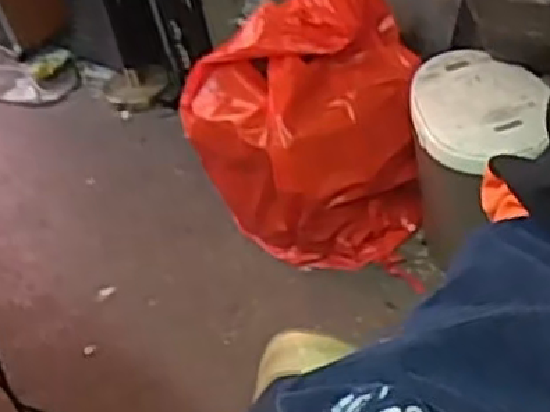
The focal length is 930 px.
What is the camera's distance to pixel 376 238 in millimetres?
1649

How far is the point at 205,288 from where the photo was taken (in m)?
1.67

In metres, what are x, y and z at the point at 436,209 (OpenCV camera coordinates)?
(0.290, 0.006, 1.647)

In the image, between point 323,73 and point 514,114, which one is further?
point 323,73

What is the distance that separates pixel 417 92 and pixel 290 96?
201 millimetres

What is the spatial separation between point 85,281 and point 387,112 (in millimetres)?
631

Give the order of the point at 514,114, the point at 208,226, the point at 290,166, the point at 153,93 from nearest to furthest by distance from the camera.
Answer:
the point at 514,114
the point at 290,166
the point at 208,226
the point at 153,93

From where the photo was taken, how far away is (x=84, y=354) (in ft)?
5.26

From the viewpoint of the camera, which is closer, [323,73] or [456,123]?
[456,123]

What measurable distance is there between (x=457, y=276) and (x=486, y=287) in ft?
0.06

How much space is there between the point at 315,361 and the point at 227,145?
890 millimetres

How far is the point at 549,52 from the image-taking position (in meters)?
1.45

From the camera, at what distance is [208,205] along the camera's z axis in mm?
1848

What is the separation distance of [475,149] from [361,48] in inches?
14.62

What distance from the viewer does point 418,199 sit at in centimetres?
166.7

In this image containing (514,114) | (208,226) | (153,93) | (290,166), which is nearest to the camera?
(514,114)

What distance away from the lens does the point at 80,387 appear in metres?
1.59

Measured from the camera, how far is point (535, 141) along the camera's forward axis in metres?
1.31

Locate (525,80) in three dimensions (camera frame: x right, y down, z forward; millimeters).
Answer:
(382, -193, 1391)

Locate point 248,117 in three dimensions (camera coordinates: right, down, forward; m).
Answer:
(-0.041, -0.140, 1.496)

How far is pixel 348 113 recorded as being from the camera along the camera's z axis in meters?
1.50

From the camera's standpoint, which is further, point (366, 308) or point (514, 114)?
point (366, 308)

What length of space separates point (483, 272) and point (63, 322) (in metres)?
1.39
